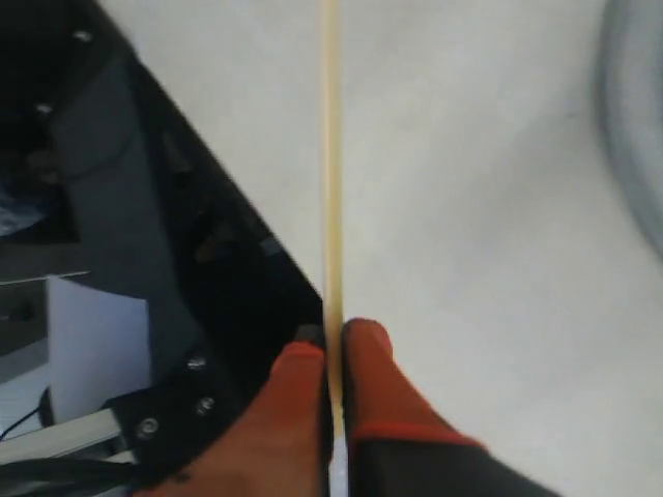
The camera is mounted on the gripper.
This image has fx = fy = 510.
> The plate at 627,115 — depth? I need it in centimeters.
21.9 cm
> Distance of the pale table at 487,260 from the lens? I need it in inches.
10.0 in
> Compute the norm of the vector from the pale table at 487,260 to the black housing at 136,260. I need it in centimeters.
29.9 cm
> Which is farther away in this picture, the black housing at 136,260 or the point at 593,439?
the black housing at 136,260
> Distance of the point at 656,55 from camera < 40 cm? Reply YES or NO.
YES
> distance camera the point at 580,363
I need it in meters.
0.232 m
